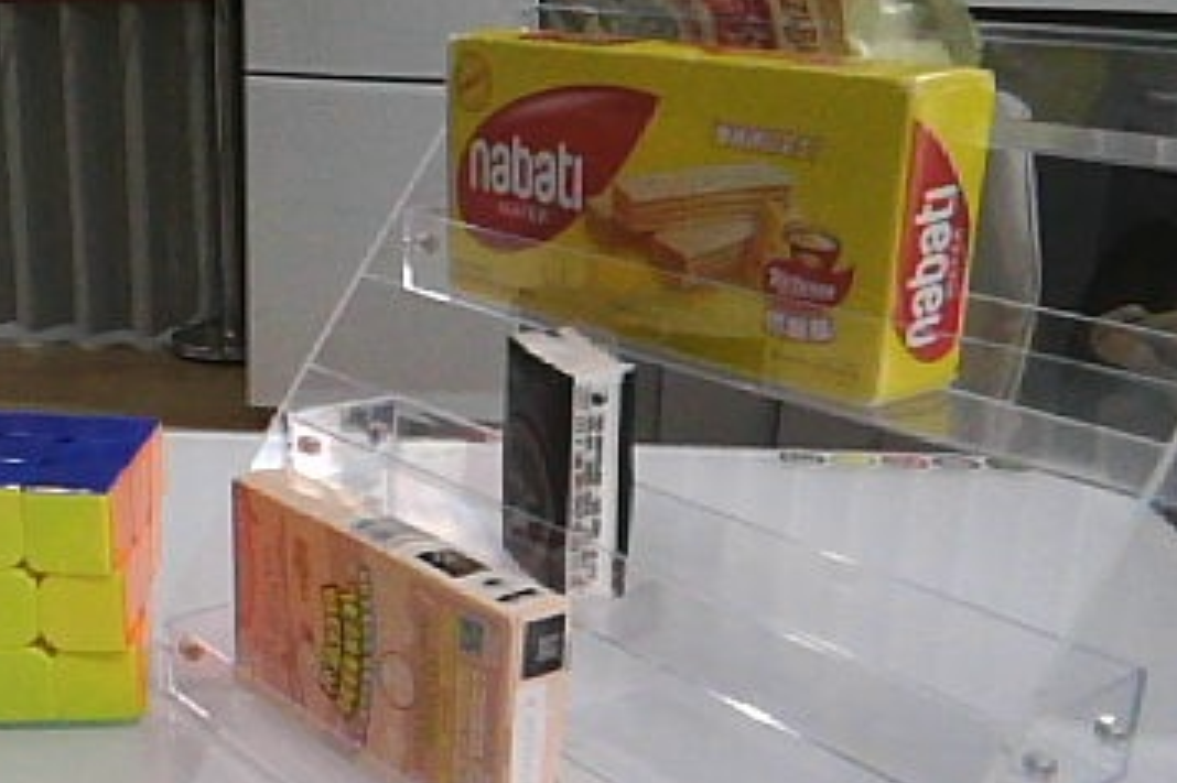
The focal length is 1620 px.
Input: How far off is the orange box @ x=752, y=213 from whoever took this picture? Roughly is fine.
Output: Roughly 49 centimeters from the viewpoint.
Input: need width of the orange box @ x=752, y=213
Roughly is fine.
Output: Something like 9 centimeters.
